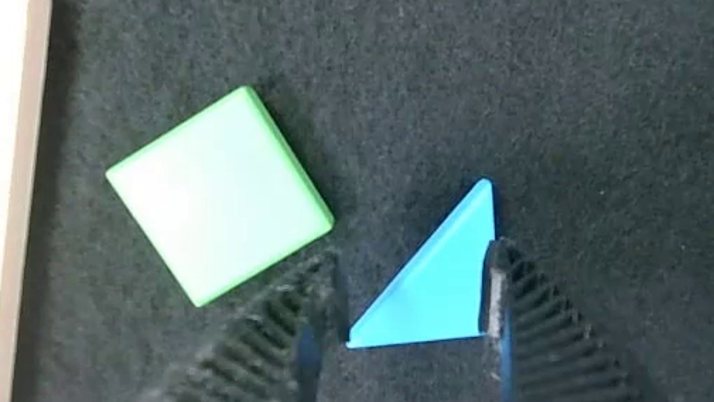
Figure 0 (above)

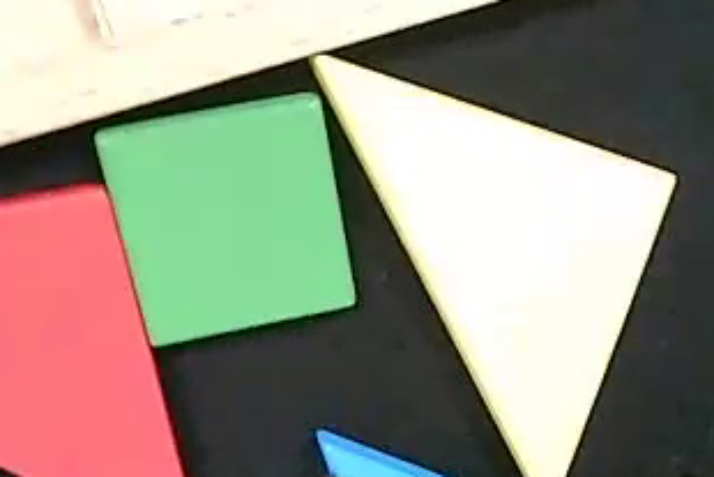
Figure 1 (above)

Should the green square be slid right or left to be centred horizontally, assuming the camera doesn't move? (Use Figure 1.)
right

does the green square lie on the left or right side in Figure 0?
left

